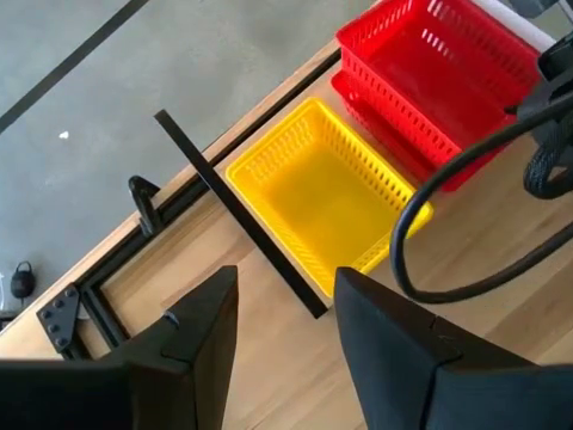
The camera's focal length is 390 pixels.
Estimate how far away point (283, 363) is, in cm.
41.9
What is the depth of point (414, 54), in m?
0.422
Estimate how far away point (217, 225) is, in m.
0.473
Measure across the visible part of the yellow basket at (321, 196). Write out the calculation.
Physical size ~ 15.6 cm
Edges: (270, 129), (382, 259)
Apparent size = sqrt((382 - 270)**2 + (259 - 129)**2) = 172 px
